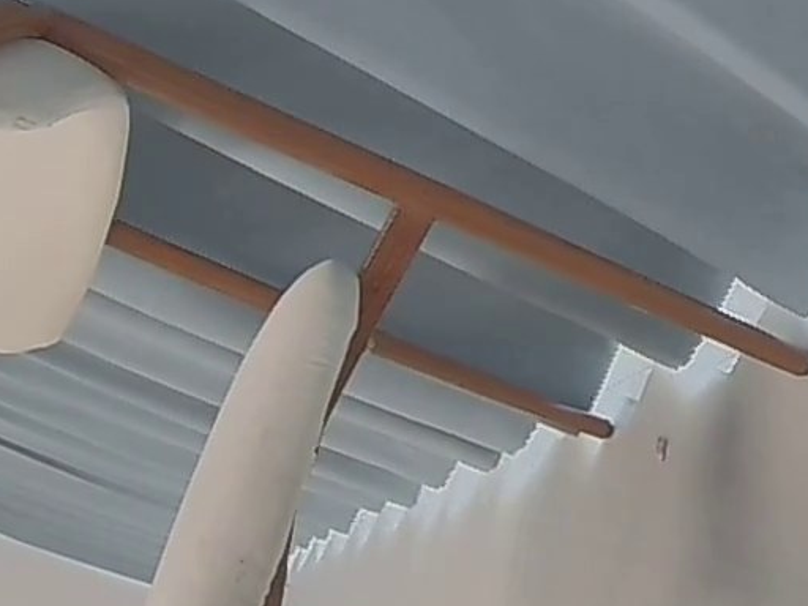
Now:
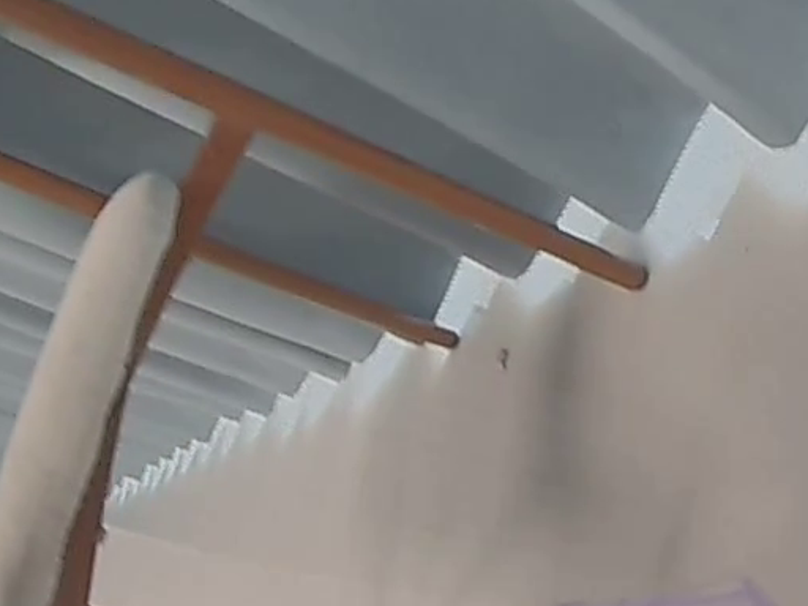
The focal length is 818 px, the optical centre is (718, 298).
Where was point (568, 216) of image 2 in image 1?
[734, 301]
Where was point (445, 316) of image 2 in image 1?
[600, 406]
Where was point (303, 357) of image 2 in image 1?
[454, 448]
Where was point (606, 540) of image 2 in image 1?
out of view
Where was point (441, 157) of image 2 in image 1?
[607, 247]
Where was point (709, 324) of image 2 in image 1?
out of view
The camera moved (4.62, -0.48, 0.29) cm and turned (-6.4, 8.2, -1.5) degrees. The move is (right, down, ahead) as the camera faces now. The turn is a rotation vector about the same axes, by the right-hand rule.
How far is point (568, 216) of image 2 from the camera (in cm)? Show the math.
Match in image 1: (734, 301)
Lens distortion: small
Without the rotation = (734, 301) rotated by (6.4, -8.2, 1.5) degrees = (617, 208)
Shift in x = 617 − 568 = 49 px
Pixels from centre = 617 − 718 = -101 px
Depth = (focal length × move right − pixels from centre × move ahead) ÷ shift = (818 × 4.62 − (-101) × 0.29) ÷ 49 = (3779.16 − (-29.29)) ÷ 49 = 3808.45 ÷ 49 = 77.7 cm
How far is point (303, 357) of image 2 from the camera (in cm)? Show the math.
Match in image 1: (454, 448)
Lens distortion: too large to triangulate
Depth by eye ≈ 110.8 cm
